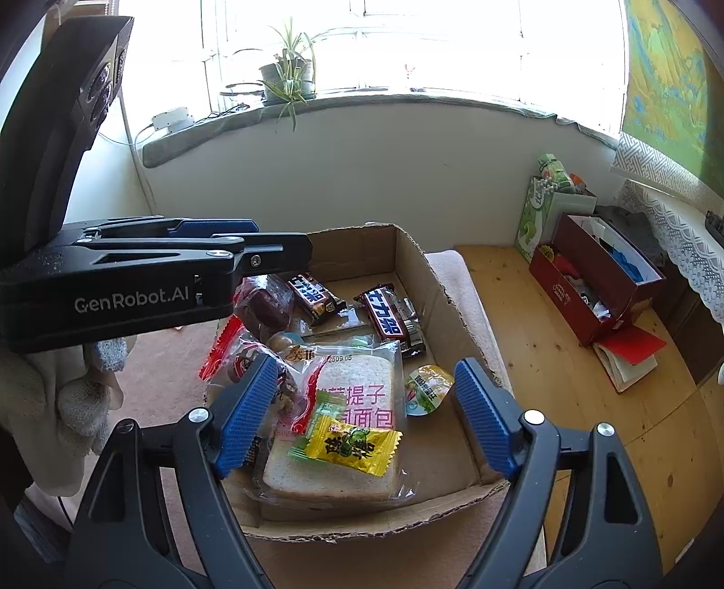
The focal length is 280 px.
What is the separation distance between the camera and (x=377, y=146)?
2.032 feet

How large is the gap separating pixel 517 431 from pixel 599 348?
2.112 ft

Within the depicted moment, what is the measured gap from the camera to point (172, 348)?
0.253 metres

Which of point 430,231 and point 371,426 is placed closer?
point 371,426

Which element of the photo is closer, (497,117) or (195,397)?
(195,397)

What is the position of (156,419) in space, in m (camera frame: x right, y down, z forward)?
(-0.196, 0.126, 0.186)

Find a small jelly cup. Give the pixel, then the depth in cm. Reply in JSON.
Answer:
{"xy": [428, 387], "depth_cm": 18.0}

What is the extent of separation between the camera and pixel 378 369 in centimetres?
17.1

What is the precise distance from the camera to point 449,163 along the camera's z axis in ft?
2.125

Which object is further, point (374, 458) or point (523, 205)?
point (523, 205)

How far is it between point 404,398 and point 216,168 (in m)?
0.734

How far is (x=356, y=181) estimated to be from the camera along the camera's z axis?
2.226 ft

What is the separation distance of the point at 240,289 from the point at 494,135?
2.283 ft

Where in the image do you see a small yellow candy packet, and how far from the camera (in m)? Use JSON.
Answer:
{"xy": [350, 446], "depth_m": 0.129}

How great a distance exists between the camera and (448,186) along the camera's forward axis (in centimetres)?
69.0

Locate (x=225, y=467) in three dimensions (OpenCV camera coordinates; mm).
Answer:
(-40, 53, 61)

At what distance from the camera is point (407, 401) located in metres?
0.181

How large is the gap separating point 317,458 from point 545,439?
4.51 inches

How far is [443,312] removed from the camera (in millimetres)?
207
